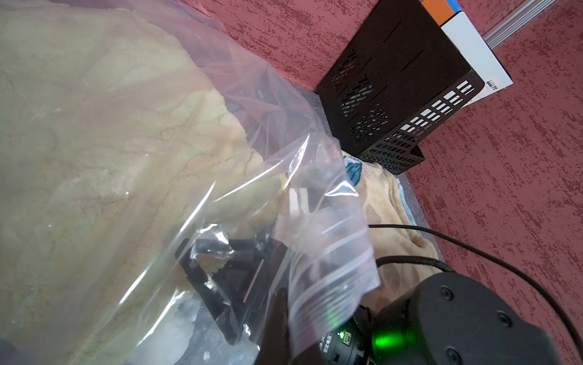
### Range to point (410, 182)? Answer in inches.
About 29.9 inches from the camera.

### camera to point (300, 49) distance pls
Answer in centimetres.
50.8 centimetres or so.

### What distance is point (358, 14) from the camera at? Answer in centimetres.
Approximately 46.2 centimetres.

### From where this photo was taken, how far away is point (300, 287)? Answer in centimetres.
It's 9.2 centimetres away.

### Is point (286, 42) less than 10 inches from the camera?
No.

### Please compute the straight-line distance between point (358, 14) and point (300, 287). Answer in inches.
They're about 22.3 inches apart.

